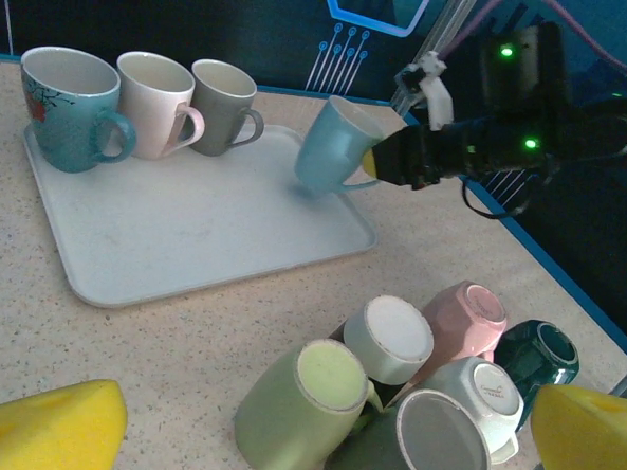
[request] Taking the green mug near (536, 354) as the fixed target, in which direction, right or left, must the light blue mug near (344, 132) travel within the frame?
[reply] Right.
[request] Which horizontal direction in the frame leads the tray near (146, 230) to the green mug near (536, 354)?
[reply] Right.
[request] Determine whether the tray near (146, 230) is down or up from the green mug near (536, 354) in the image.
[reply] Up.
[request] If the tray near (146, 230) were slid to the light blue mug near (344, 132), which way would it move in the image, down or up?
[reply] Up.
